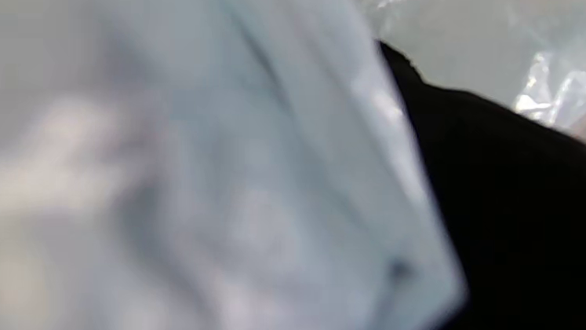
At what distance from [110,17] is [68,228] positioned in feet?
0.13

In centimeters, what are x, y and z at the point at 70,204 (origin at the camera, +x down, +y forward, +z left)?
(0.7, 7.3, 3.8)

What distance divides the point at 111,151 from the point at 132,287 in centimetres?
2.4

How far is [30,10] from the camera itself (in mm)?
72

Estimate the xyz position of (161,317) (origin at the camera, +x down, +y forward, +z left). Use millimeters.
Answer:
(25, 72, 22)

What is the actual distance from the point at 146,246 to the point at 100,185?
0.044ft

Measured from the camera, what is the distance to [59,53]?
74 mm

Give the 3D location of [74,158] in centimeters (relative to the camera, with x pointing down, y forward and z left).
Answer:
(-0.1, 7.4, 3.9)

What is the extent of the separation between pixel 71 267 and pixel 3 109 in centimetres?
3.0

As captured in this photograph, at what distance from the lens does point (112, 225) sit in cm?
7.4

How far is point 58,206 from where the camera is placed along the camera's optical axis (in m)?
0.07

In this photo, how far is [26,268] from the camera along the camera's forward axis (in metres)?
0.07

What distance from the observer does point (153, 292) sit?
7.3 centimetres

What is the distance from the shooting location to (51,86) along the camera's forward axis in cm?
7.4

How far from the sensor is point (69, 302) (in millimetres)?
70

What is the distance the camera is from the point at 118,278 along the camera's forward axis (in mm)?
72
